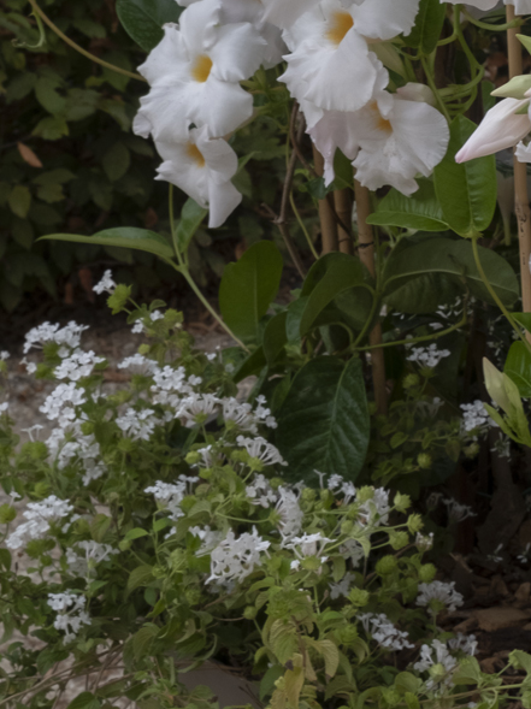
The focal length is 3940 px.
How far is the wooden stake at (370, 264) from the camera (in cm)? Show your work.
Endpoints: (361, 185), (382, 415)
Physical size ≈ 13.1 cm
Size in pixels = √((382 − 361)² + (415 − 185)²) = 231 px
Depth = focal length × physical size ÷ size in pixels = 3940 × 13.1 ÷ 231 = 223.4 cm
